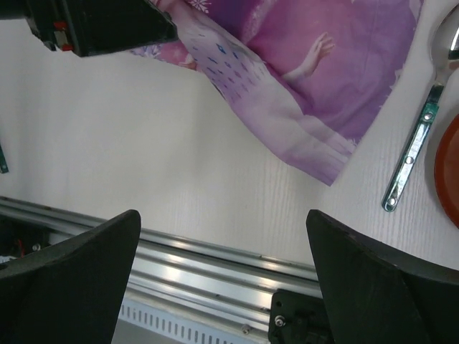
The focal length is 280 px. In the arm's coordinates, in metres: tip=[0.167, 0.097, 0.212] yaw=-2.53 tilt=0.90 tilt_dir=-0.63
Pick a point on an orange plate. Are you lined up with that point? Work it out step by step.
Orange plate: pixel (451, 173)
Spot straight below the gripper: (286, 185)
Error right in the picture ~ 0.162 m
Error up in the picture ~ 0.019 m
Picture right, in the arm's axes = (cos(yaw), sin(yaw)) = (cos(-2.53), sin(-2.53)) = (-0.819, -0.574)
Picture up, in the arm's axes = (-sin(yaw), cos(yaw)) = (0.574, -0.819)
Move = error right * picture right + error up * picture up = 0.162 * (-0.819, -0.574) + 0.019 * (0.574, -0.819) = (-0.122, -0.109) m
New position = tip + move = (0.167, 0.097) + (-0.122, -0.109) = (0.045, -0.012) m
Distance to move = sqrt((-0.122)**2 + (-0.109)**2) = 0.164 m
Lined up (within 0.02 m)? 0.164 >= 0.02, so no
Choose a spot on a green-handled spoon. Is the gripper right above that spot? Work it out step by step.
Green-handled spoon: pixel (419, 143)
Spot straight below the gripper: (286, 185)
Error right in the picture ~ 0.135 m
Error up in the picture ~ 0.048 m
Picture right, in the arm's axes = (cos(yaw), sin(yaw)) = (cos(-2.53), sin(-2.53)) = (-0.819, -0.574)
Picture up, in the arm's axes = (-sin(yaw), cos(yaw)) = (0.574, -0.819)
Move = error right * picture right + error up * picture up = 0.135 * (-0.819, -0.574) + 0.048 * (0.574, -0.819) = (-0.083, -0.117) m
New position = tip + move = (0.167, 0.097) + (-0.083, -0.117) = (0.084, -0.020) m
Distance to move = sqrt((-0.083)**2 + (-0.117)**2) = 0.143 m
Lined up (within 0.02 m)? 0.143 >= 0.02, so no
